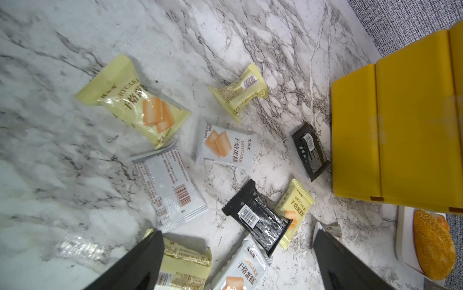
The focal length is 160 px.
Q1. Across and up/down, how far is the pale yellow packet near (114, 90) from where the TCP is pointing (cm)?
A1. 10.5 centimetres to the left, 6.7 centimetres up

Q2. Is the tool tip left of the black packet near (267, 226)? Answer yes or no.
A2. Yes

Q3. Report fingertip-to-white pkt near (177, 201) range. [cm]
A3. 9.5 centimetres

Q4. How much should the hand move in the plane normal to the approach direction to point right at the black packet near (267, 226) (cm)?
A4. 3.9 centimetres to the right, 8.8 centimetres down

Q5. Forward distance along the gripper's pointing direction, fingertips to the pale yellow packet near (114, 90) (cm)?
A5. 8.3 centimetres

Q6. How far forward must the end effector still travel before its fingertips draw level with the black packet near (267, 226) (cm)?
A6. 8.0 centimetres

